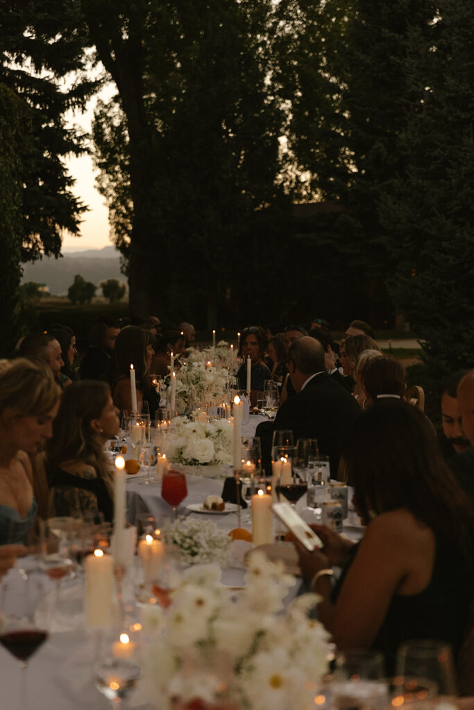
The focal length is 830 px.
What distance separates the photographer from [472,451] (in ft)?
11.5

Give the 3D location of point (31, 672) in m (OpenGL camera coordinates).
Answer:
(-0.59, -0.91, -2.36)

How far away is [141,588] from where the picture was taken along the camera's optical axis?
238 centimetres

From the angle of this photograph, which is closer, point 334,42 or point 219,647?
point 219,647

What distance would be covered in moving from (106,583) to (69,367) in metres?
7.88

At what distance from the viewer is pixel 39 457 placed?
4.06m

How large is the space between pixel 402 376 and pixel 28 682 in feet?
12.2

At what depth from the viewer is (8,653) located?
2459 millimetres

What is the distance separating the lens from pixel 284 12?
28.7 metres

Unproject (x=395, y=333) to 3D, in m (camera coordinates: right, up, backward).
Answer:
(5.89, 0.81, -30.61)

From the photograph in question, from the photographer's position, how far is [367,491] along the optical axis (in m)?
2.76

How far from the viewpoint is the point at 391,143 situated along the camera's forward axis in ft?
78.0

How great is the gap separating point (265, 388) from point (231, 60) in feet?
69.9

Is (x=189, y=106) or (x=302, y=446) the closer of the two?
(x=302, y=446)

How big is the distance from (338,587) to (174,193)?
81.7 ft

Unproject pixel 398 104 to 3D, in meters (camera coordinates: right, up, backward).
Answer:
(4.40, 6.83, -22.48)

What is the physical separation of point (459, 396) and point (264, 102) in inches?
993

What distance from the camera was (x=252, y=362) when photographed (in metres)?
10.2

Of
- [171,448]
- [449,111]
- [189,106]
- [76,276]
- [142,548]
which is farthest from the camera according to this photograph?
[76,276]

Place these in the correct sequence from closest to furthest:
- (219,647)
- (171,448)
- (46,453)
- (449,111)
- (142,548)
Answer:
(219,647) < (142,548) < (46,453) < (171,448) < (449,111)

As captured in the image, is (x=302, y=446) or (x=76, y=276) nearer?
(x=302, y=446)

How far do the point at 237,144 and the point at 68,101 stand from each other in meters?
6.02

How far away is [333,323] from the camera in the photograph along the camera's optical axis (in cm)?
3225
